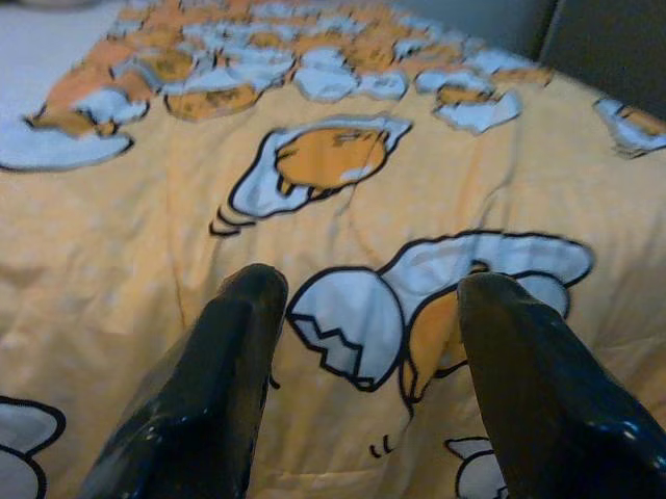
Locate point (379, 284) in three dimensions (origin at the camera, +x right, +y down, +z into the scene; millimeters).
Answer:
(37, 29, 371)

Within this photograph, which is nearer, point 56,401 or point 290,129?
point 56,401

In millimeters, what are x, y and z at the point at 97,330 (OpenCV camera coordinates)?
(-176, 58, 311)

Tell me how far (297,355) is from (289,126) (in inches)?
11.25

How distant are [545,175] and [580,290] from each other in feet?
0.437

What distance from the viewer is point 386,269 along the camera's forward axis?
1.232ft

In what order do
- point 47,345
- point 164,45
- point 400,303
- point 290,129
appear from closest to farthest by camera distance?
point 47,345 → point 400,303 → point 290,129 → point 164,45

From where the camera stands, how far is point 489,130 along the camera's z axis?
1.752 feet

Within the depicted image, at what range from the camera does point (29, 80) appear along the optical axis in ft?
2.061

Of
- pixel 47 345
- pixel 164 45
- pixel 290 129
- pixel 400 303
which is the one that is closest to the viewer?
pixel 47 345

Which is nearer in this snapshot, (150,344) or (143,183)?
(150,344)

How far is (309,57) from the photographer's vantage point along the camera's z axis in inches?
29.86

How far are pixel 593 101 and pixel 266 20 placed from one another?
29.66 inches

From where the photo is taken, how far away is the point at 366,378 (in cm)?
37.2

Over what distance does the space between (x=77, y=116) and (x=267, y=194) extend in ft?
0.890

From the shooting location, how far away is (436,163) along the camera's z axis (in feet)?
1.536

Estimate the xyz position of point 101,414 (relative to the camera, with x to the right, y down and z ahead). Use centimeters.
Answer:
(-17.8, 12.3, 31.8)

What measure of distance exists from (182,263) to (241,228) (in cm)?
5.8

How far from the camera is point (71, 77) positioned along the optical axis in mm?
625

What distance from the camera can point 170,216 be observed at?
0.357m

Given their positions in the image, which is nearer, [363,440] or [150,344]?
[150,344]

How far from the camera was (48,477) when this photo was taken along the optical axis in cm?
32.4

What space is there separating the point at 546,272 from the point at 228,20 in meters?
0.934
